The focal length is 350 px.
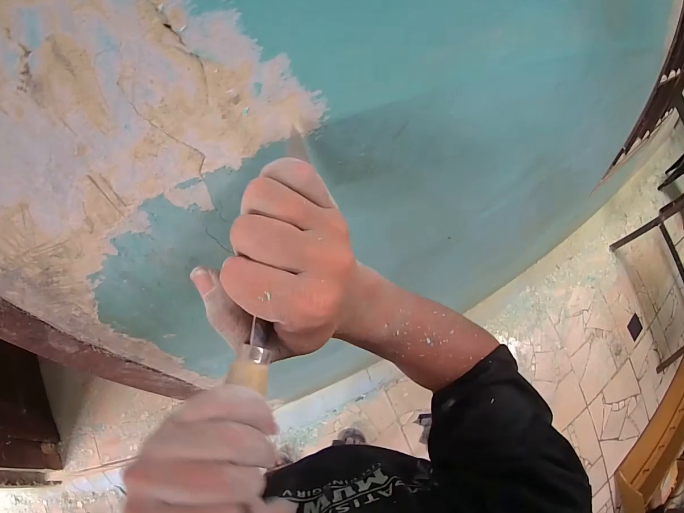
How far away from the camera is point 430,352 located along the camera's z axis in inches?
10.85

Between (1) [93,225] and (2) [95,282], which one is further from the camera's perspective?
(2) [95,282]

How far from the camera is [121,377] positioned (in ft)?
1.165

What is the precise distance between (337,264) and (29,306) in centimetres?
21.7

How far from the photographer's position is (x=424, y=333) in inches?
10.53

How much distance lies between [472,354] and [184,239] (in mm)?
262

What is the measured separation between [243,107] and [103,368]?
1.094ft

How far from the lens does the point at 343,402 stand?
4.195 feet

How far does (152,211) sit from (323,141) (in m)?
0.115

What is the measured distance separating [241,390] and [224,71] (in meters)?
0.145

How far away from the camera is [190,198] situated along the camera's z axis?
0.193m

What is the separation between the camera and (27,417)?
818mm

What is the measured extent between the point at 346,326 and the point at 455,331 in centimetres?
12.9

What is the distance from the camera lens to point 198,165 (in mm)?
176

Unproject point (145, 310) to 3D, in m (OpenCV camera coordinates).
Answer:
(-0.166, 0.047, 0.263)

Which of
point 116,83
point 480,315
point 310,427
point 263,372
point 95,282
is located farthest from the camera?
point 480,315

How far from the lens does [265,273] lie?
152 mm

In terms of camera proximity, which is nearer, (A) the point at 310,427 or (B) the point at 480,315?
(A) the point at 310,427

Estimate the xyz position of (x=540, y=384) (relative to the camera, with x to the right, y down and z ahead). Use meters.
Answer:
(0.940, 0.557, 1.332)

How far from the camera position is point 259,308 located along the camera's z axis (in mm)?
152

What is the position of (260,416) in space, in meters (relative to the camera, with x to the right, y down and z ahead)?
(-0.032, 0.068, 0.135)

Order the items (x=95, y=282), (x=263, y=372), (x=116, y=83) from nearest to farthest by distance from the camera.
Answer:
(x=116, y=83) → (x=263, y=372) → (x=95, y=282)
